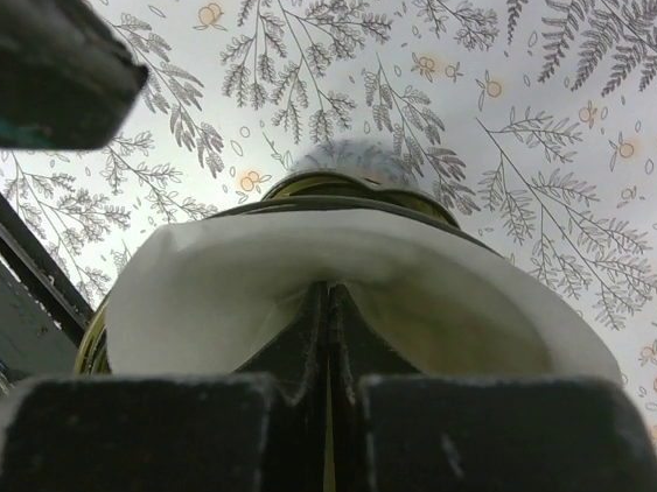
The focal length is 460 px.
From the viewpoint of this photo, the point at x=525, y=135 is 269 millimeters away.
The estimated depth of the point at x=497, y=77 from the camera is 262 millimeters.
From the lens, the point at x=502, y=205 is about 282 millimeters away.
The camera sees the point at x=371, y=30 at a depth of 260 millimeters.
